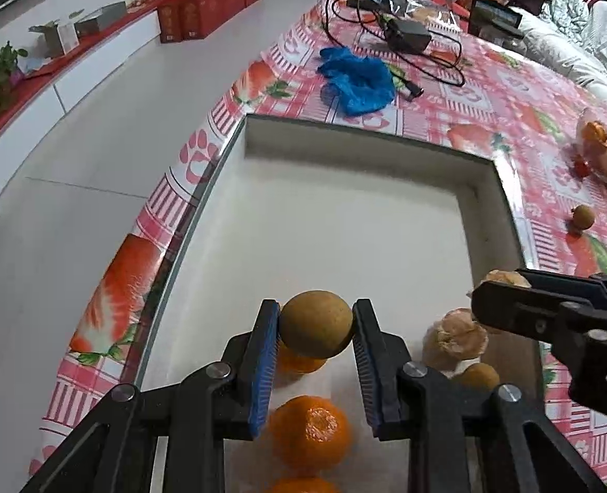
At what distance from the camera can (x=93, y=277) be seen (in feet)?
2.58

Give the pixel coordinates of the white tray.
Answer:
(354,207)

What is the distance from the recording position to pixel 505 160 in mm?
278

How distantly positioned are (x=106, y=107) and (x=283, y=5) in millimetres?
1816

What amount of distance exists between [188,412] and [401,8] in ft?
3.36

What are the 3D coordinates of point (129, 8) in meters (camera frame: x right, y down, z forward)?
(-1.150, -1.509, 1.398)

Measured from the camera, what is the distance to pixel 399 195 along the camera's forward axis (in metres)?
0.24

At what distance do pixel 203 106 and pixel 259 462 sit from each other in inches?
53.46

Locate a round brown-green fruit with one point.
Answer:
(317, 323)

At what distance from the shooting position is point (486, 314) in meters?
0.12

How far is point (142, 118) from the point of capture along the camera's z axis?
1.17 meters

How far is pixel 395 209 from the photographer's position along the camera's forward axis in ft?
0.76

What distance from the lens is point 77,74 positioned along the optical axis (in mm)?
1080

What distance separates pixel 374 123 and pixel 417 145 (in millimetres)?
79

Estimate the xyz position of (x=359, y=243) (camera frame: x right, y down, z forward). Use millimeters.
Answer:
(38, -2, 213)

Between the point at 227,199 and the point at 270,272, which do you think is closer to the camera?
the point at 270,272

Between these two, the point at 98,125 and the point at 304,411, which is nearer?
the point at 304,411

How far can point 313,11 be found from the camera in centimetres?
41.9

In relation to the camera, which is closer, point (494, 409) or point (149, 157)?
point (494, 409)
